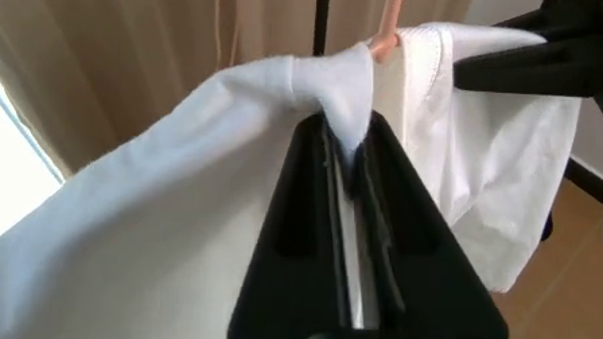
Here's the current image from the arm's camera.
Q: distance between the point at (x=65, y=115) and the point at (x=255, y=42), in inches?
About 14.4 in apart.
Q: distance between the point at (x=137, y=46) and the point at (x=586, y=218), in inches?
About 63.5 in apart.
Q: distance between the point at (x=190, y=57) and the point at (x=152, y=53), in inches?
About 2.9 in apart.
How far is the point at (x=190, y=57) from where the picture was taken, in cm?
It's 80.3 cm away.
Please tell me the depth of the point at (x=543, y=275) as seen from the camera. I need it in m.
Roughly 1.441 m.
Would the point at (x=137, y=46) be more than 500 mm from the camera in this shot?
yes
